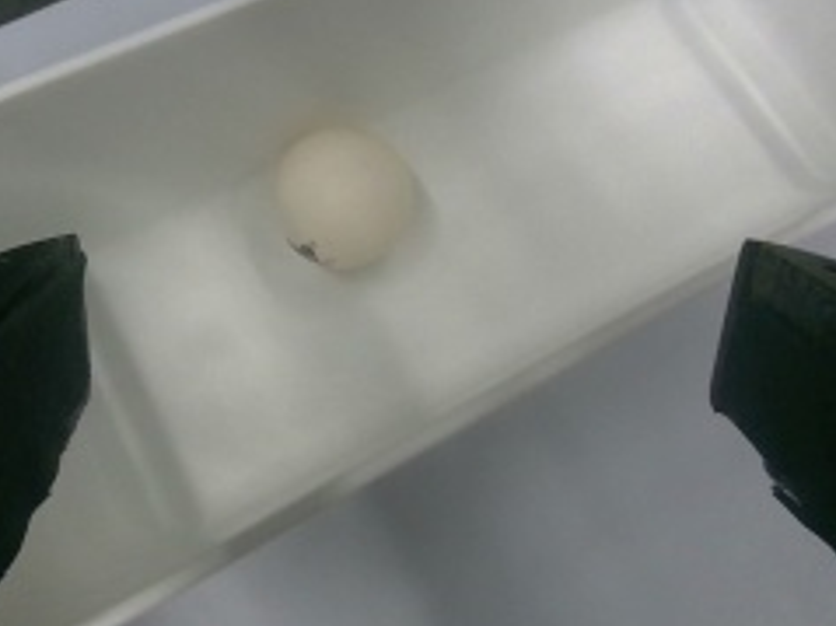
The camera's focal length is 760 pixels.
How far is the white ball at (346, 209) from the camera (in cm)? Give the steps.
Real size ≈ 4.3 cm
Endpoints: (346, 131), (346, 267)
Size in pixels = 267 - 131 = 136 px
Depth = focal length * real size / size in pixels = 760 * 4.3 / 136 = 24.0 cm
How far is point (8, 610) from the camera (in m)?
0.13
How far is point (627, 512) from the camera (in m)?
0.22
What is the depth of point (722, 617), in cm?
21.0
